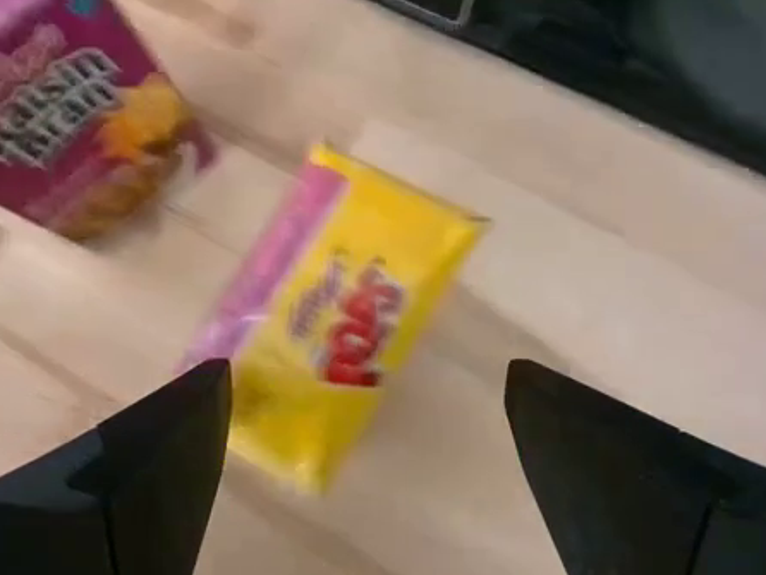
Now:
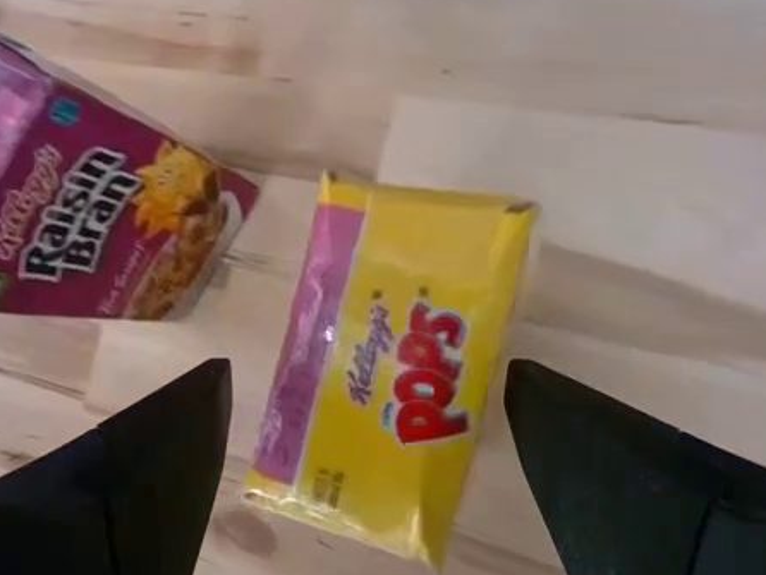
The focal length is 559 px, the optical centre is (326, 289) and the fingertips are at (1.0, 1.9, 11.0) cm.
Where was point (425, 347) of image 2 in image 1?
[366, 305]
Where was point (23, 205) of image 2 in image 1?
[3, 72]
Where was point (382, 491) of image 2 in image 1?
[292, 421]
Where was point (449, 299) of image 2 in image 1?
[398, 273]
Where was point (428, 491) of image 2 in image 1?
[330, 431]
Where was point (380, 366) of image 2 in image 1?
[323, 310]
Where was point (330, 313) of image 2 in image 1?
[296, 253]
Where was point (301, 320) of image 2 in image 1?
[265, 251]
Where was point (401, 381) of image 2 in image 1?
[336, 328]
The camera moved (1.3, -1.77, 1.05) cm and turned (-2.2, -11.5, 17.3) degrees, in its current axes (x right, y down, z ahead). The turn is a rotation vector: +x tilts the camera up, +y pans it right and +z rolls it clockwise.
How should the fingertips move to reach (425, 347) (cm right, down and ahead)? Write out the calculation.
In image 1: (366, 305)
Lens distortion: small
Corrected for the turn = (366, 305) rotated by (2.2, 11.5, -17.3) degrees = (480, 254)
Parallax in y = 254 - 347 = -93 px
Pixels from centre = 254 - 289 = -35 px
Depth = (focal length · move down - pixels from centre · move ahead) / parallax = (559 · (-1.77) - (-35) · 1.05) / (-93) = (-989.43 - (-36.75)) / (-93) = -952.68 / (-93) = 10.2 cm
Right of the camera = (x - centre x) · depth / focal length = (425 - 326) · 10.2 / 559 = 1.8 cm
Down from the camera = (y - centre y) · depth / focal length = (347 - 289) · 10.2 / 559 = 1.1 cm
From the fingertips = (right, down, depth) - fingertips = (1.8, 1.1, 10.2) - (1.0, 1.9, 11.0) = (0.8, -0.8, -0.8) cm
Between the fingers? maybe
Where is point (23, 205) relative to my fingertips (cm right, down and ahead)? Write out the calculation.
In image 1: (3, 72)
Lens distortion: small
Corrected for the turn = (3, 72) rotated by (2.2, 11.5, -17.3) degrees = (88, 151)
Parallax in x = 88 - 23 = 65 px
Pixels from centre = 88 - 326 = -238 px
Depth = (focal length · move right - pixels from centre · move ahead) / parallax = (559 · 1.3 - (-238) · 1.05) / 65 = (726.7 - (-249.9)) / 65 = 976.6 / 65 = 15.0 cm
Right of the camera = (x - centre x) · depth / focal length = (23 - 326) · 15.0 / 559 = -8.1 cm
Down from the camera = (y - centre y) · depth / focal length = (205 - 289) · 15.0 / 559 = -2.3 cm
From the fingertips = (right, down, depth) - fingertips = (-8.1, -2.3, 15.0) - (1.0, 1.9, 11.0) = (-9.1, -4.2, 4.0) cm
Between the fingers? no
